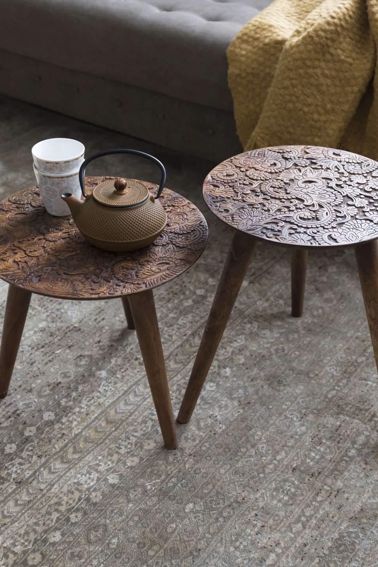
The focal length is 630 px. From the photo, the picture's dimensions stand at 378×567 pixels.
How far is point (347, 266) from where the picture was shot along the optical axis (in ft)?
5.01

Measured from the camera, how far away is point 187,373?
48.6 inches

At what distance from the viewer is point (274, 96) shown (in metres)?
1.45

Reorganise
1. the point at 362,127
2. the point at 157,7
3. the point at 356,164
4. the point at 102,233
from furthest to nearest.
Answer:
the point at 157,7
the point at 362,127
the point at 356,164
the point at 102,233

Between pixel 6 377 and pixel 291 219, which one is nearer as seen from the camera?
pixel 291 219

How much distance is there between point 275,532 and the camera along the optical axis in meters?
0.96

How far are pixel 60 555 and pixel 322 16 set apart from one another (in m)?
1.21

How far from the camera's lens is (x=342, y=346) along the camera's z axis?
4.25 ft

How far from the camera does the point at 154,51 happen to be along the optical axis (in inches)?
65.1

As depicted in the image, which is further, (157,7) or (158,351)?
(157,7)

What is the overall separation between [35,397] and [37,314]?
24 cm

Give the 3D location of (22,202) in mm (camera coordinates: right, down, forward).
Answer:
(-282, -137, 1074)

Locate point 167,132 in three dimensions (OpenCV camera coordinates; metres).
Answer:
(-0.06, -0.43, 1.77)

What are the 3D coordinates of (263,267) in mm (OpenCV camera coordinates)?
(179, -38, 1519)

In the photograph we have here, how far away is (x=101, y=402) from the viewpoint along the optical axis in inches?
46.0

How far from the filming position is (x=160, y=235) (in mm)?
999

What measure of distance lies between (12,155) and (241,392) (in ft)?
3.75

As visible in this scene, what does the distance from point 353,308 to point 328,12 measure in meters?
0.67

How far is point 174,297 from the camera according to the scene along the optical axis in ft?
4.68

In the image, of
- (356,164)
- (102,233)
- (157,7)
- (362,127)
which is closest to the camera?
(102,233)

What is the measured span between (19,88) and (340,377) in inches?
56.6

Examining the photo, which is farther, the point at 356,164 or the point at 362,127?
the point at 362,127

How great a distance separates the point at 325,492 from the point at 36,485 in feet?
1.51
